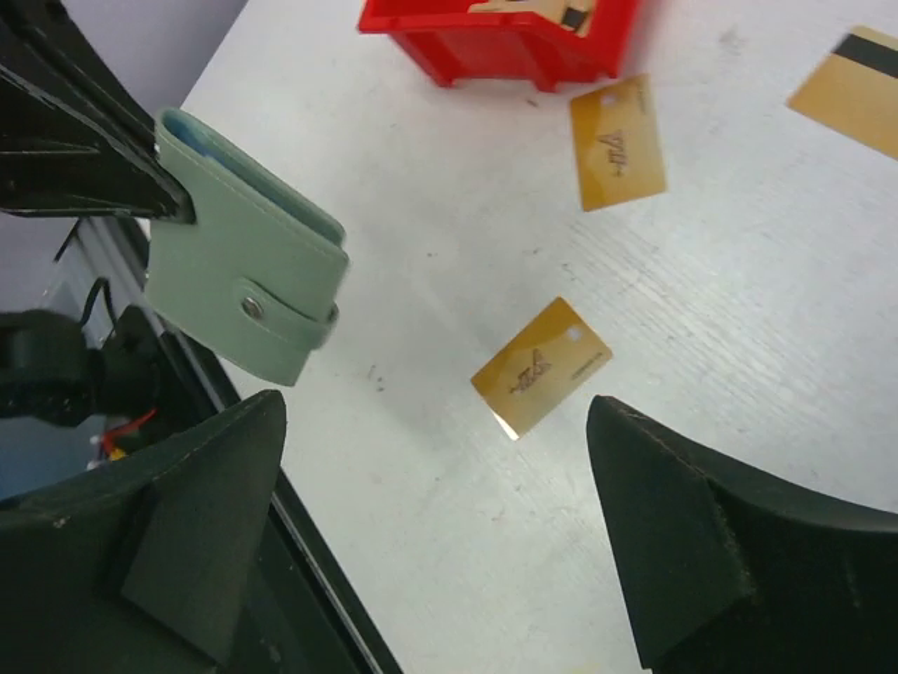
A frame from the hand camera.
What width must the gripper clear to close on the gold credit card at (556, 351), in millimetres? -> It's about 52 mm across.
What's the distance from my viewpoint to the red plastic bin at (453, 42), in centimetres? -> The red plastic bin at (453, 42) sits about 38.4 cm away.
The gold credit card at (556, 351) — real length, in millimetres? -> I'd say 82 mm.
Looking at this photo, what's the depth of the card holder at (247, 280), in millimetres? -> I'd estimate 211 mm.
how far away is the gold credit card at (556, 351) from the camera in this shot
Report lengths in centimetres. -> About 35.6 cm from the camera.
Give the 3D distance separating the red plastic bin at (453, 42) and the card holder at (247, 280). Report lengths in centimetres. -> Roughly 26.4 cm.
